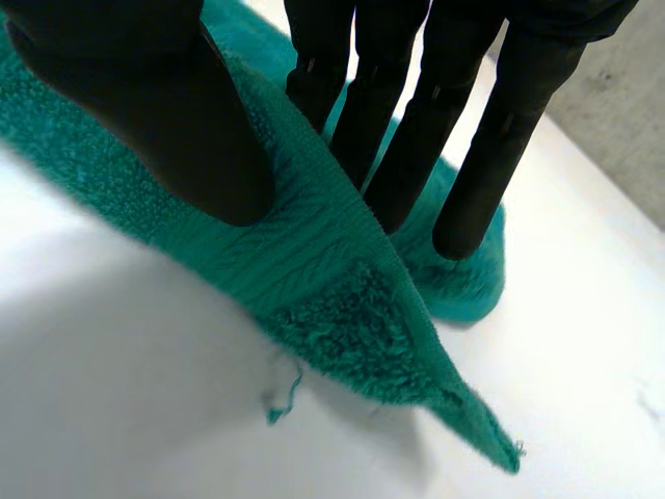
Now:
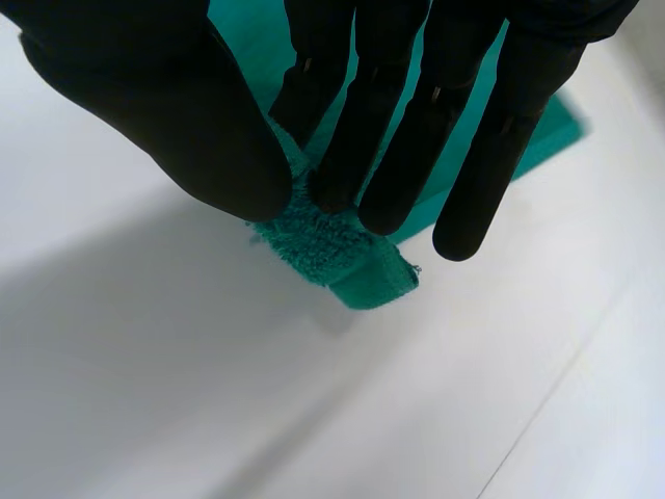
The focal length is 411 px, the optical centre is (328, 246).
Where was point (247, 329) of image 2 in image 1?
out of view
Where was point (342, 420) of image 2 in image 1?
out of view
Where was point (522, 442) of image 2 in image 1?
out of view
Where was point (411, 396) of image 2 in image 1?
out of view
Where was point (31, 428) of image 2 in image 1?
out of view
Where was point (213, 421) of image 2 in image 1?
out of view
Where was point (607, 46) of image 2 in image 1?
[613, 191]
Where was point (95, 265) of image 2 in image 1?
out of view
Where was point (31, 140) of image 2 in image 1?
out of view
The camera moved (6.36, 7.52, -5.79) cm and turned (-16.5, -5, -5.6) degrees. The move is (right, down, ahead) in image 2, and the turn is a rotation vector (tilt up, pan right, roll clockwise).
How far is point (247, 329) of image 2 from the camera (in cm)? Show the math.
In image 1: out of view, so can't triangulate
Depth ≈ 19.4 cm
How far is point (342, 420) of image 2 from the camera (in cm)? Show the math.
In image 1: out of view, so can't triangulate
Depth ≈ 20.5 cm
